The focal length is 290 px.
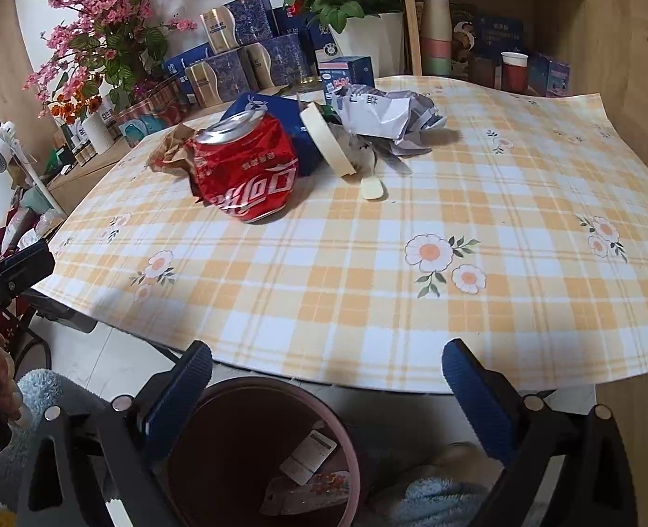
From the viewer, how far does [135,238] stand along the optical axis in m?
0.321

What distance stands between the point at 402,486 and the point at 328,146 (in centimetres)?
48.4

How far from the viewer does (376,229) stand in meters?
0.245

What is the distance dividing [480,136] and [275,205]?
0.292 m

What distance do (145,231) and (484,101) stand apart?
0.586m

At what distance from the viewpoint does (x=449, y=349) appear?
0.336ft

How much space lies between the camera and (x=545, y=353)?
144 mm

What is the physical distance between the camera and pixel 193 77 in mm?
729

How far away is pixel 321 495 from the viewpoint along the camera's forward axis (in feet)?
1.261

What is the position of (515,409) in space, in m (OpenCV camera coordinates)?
(0.054, 0.041, 0.060)

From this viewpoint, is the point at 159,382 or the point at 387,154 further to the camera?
the point at 387,154

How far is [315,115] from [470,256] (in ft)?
0.609

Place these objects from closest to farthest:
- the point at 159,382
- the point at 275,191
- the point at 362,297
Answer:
the point at 159,382 < the point at 362,297 < the point at 275,191

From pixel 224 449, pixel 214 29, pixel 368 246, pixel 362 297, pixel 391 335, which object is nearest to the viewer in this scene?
pixel 391 335

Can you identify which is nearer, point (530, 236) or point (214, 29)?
point (530, 236)

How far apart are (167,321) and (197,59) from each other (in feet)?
3.266

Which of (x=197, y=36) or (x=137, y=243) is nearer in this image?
(x=137, y=243)

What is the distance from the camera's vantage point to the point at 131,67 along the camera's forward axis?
0.732 metres

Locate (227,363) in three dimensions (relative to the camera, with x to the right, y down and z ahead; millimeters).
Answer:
(-69, 72, 190)

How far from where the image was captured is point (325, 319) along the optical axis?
199mm

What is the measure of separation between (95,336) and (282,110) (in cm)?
113.5

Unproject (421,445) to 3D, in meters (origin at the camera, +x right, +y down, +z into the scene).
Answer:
(0.209, 0.394, 0.508)

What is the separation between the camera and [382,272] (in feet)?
0.705
